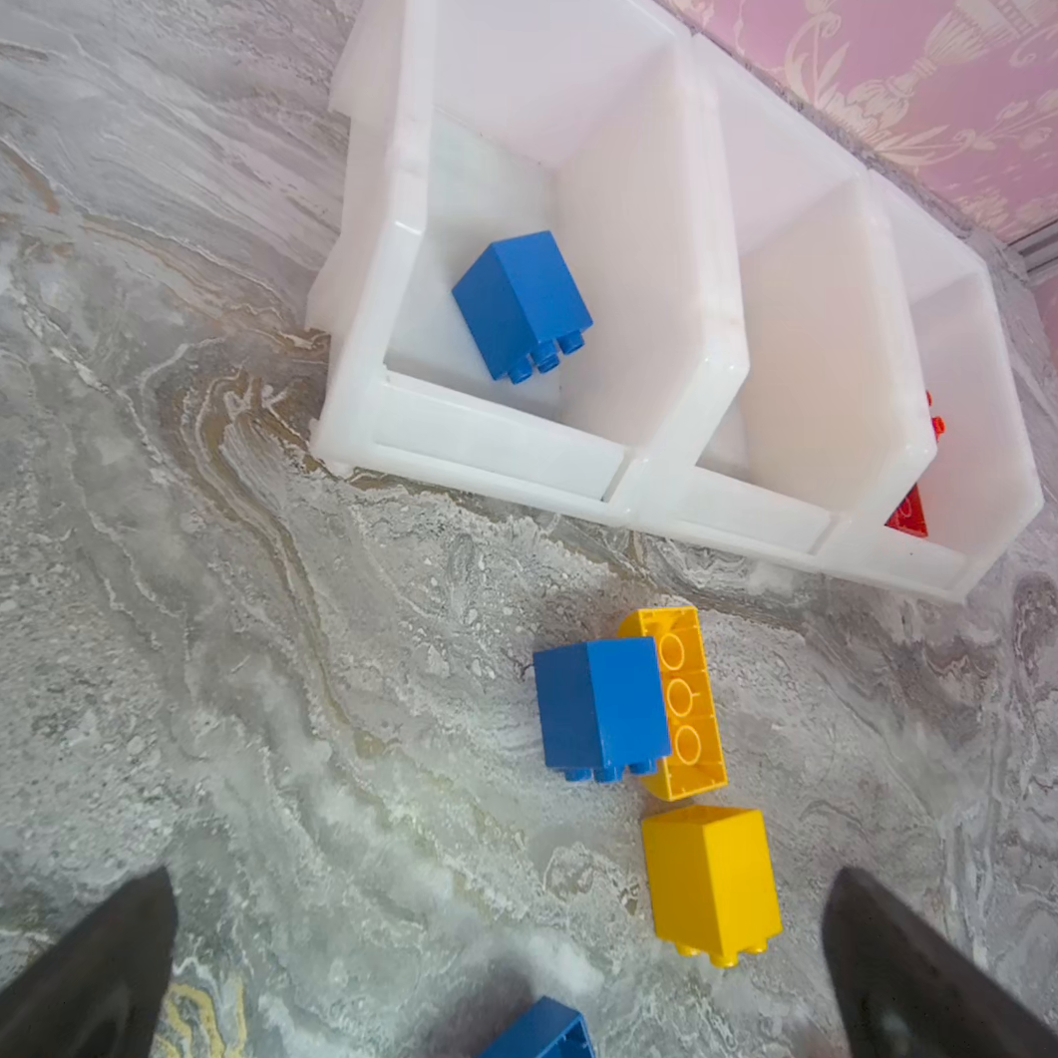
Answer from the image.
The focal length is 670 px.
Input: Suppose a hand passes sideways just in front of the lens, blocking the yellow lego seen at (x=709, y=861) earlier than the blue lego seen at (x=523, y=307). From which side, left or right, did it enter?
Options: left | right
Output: right
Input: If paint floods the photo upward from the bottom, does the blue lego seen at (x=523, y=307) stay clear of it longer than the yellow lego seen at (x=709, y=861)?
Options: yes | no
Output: yes
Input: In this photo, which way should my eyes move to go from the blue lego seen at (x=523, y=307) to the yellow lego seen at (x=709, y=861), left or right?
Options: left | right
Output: right
